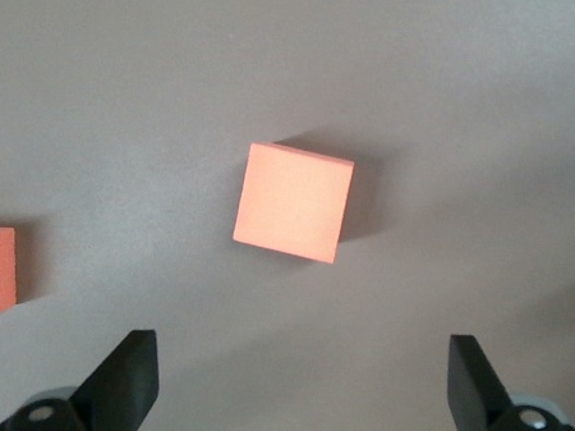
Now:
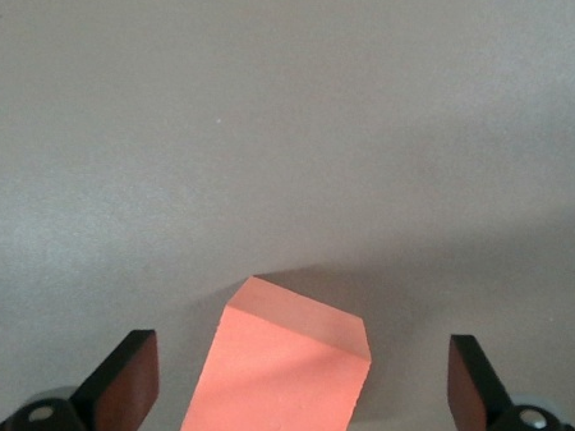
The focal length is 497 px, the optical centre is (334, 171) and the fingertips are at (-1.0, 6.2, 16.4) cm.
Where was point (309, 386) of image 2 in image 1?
[314, 189]
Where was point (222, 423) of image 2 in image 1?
[260, 222]
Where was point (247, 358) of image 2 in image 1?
[270, 176]
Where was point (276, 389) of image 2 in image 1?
[292, 194]
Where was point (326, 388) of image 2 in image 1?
[326, 189]
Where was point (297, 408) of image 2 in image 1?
[308, 205]
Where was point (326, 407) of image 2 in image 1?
[327, 201]
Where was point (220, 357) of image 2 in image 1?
[252, 177]
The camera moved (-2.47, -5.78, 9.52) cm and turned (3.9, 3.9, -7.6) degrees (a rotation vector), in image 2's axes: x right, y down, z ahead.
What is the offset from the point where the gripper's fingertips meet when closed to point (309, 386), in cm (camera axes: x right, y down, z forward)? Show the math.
In image 1: (314, 189)
Lens distortion: small
With the camera's turn undone = (314, 189) rotated by (-3.9, -3.9, 7.6) degrees = (275, 218)
Shift in y = 218 − 386 = -168 px
Pixels from centre = 218 − 171 = 47 px
Depth = (focal length × move down − pixels from centre × move ahead) / shift = (497 × (-5.78) − 47 × 9.52) / (-168) = (-2872.66 − 447.44) / (-168) = -3320.1 / (-168) = 19.8 cm
Right of the camera = (x − centre x) × depth / focal length = (309 − 334) × 19.8 / 497 = -1.0 cm
Down from the camera = (y − centre y) × depth / focal length = (386 − 171) × 19.8 / 497 = 8.6 cm
Offset = (right, down, depth) − fingertips = (-1.0, 8.6, 19.8) − (-1.0, 6.2, 16.4) = (0.0, 2.4, 3.4) cm
Between the fingers? no
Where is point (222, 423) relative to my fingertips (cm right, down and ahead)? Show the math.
In image 1: (260, 222)
Lens distortion: small
With the camera's turn undone = (260, 222) rotated by (-3.9, -3.9, 7.6) degrees = (216, 245)
Shift in y = 245 − 423 = -178 px
Pixels from centre = 245 − 171 = 74 px
Depth = (focal length × move down − pixels from centre × move ahead) / shift = (497 × (-5.78) − 74 × 9.52) / (-178) = (-2872.66 − 704.48) / (-178) = -3577.14 / (-178) = 20.1 cm
Right of the camera = (x − centre x) × depth / focal length = (222 − 334) × 20.1 / 497 = -4.5 cm
Down from the camera = (y − centre y) × depth / focal length = (423 − 171) × 20.1 / 497 = 10.2 cm
Offset = (right, down, depth) − fingertips = (-4.5, 10.2, 20.1) − (-1.0, 6.2, 16.4) = (-3.5, 4.0, 3.7) cm
Between the fingers? no
